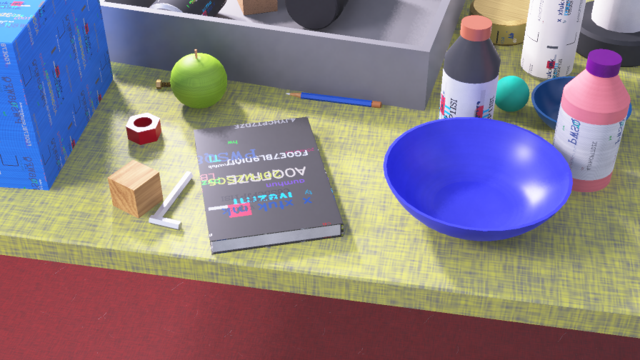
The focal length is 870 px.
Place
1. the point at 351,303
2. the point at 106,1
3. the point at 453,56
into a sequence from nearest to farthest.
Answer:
the point at 453,56, the point at 106,1, the point at 351,303

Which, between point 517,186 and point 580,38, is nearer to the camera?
point 517,186

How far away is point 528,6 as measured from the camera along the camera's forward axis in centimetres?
109.9

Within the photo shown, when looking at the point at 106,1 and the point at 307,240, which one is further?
the point at 106,1

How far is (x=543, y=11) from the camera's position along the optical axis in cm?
97.2

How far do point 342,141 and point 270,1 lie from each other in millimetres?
305

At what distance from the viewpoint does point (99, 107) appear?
0.984 m

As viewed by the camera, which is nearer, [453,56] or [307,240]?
[307,240]

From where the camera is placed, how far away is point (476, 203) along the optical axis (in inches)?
33.11

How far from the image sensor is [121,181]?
82.2cm

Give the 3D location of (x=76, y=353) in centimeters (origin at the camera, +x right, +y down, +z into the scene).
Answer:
(-48.4, 34.5, 173.4)

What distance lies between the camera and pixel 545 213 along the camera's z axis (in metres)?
0.797

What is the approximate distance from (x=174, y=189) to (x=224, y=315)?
99.9cm

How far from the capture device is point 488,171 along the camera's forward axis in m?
0.873

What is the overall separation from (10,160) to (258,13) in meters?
0.428

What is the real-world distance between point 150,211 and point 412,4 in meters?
0.515

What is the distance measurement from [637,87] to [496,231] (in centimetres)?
37.6

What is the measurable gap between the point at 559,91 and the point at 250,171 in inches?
14.41

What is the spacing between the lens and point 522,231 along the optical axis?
2.491 ft

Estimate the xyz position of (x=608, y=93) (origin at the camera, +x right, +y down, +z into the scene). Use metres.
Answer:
(0.265, -0.079, 0.801)

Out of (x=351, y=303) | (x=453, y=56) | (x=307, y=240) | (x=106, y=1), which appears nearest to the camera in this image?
(x=307, y=240)

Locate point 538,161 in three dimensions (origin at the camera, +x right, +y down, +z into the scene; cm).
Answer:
(21.2, -1.8, 84.9)

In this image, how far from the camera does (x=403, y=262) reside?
0.782 metres
